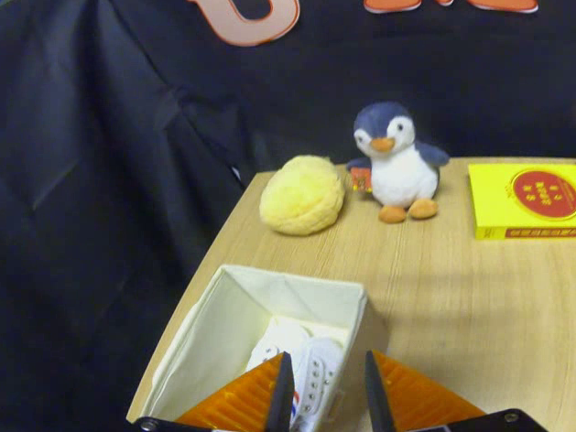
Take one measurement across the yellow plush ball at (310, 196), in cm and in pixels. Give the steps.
True span ≈ 14.2 cm
Endpoints: (264, 189), (344, 202)
Span in the image = √((344 - 264)² + (202 - 189)²) = 81 px
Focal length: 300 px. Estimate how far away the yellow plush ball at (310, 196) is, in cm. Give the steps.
Depth = focal length · true span / span in the image = 300 · 14.2 / 81 = 52.6 cm
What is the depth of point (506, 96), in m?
0.488
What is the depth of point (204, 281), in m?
0.552
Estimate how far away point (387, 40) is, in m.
0.493
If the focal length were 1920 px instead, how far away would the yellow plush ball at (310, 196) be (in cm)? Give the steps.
Depth = focal length · true span / span in the image = 1920 · 14.2 / 81 = 336.6 cm
